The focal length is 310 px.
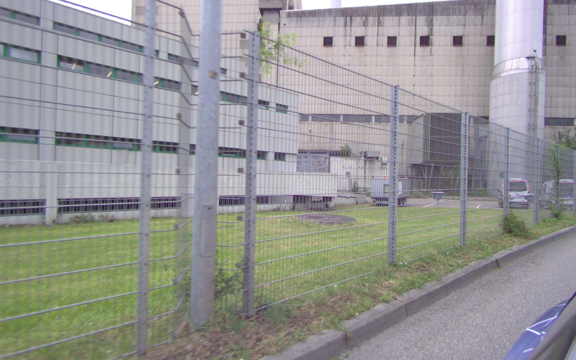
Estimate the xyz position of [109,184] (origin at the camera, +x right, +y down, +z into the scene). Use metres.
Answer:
(-8.27, 0.19, 14.39)

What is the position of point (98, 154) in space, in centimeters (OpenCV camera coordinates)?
(-1112, -144, 1817)

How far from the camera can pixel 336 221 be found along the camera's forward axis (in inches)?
411

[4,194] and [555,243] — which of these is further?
[4,194]

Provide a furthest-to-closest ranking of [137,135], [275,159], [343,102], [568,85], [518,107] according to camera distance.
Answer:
[568,85], [518,107], [275,159], [137,135], [343,102]

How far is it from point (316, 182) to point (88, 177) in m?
13.0

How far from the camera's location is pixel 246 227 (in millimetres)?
10871

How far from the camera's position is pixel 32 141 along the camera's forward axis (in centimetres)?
1638

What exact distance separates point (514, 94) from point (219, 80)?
48585 millimetres

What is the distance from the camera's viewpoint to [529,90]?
39169 millimetres

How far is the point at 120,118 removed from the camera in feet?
61.4

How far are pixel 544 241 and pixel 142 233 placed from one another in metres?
10.9

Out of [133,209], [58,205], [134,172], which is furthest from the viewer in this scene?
[133,209]

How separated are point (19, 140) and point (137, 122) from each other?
5775mm

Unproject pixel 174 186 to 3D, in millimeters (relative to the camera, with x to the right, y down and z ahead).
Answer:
(-5968, 318, 16328)

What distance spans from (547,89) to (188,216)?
1832 inches

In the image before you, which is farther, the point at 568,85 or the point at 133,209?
the point at 568,85

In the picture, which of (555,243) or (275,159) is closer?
(555,243)

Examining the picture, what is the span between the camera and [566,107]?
46.7 metres

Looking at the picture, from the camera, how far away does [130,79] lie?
2.09 meters

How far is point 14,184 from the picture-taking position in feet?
40.2

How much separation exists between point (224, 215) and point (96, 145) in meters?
9.71

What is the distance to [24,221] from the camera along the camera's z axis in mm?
12450
